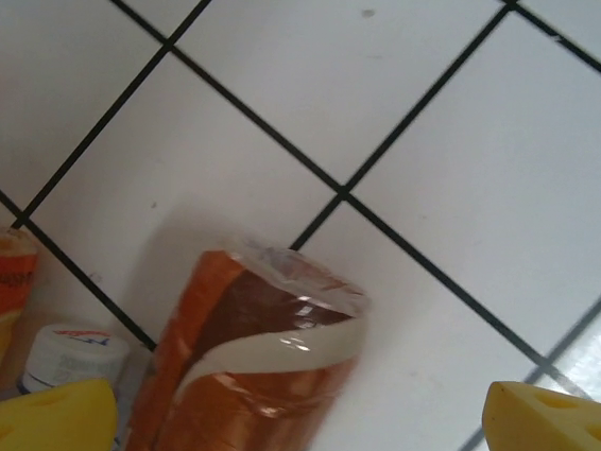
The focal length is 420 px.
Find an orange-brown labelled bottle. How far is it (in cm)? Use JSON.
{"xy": [253, 395], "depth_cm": 10.8}
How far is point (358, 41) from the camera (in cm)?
17.0
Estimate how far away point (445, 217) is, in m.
0.16
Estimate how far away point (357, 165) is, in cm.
16.8
